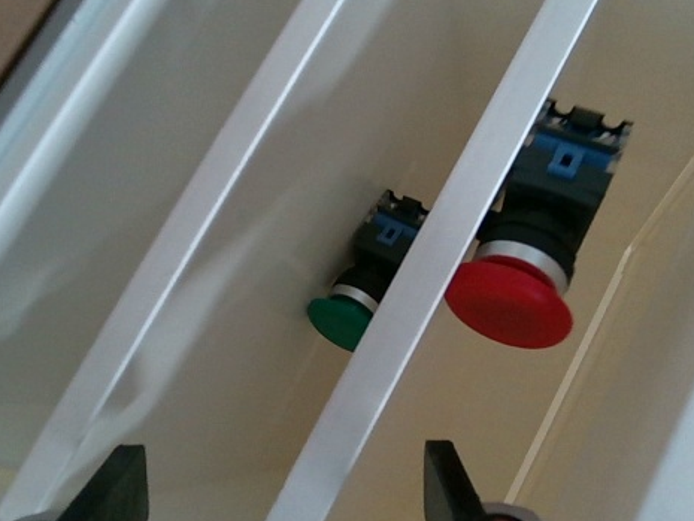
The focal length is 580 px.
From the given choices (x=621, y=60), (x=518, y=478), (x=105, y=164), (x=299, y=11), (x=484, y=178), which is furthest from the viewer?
(x=518, y=478)

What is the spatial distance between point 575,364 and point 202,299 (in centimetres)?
23.5

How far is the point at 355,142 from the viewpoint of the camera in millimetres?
227

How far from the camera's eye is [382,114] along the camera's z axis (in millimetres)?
235

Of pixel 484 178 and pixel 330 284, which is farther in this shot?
pixel 330 284

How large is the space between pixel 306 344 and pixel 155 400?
0.107 m

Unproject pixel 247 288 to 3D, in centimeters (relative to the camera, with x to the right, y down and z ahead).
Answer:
(-3.5, 1.0, 20.3)

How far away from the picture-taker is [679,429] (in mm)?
133

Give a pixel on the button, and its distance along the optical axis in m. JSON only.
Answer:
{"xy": [517, 288], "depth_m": 0.170}

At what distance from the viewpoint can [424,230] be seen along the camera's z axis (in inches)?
5.76

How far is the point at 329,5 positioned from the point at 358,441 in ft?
0.401

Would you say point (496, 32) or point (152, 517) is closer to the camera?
point (152, 517)

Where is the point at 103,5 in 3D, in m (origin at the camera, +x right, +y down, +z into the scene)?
(-0.083, -0.087, 0.190)

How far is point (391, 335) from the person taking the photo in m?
0.140

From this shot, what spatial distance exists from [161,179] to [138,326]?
0.332 feet

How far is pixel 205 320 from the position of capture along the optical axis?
18.7 cm

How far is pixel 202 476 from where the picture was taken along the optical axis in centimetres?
24.2

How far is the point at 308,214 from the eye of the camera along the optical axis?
21.9 cm
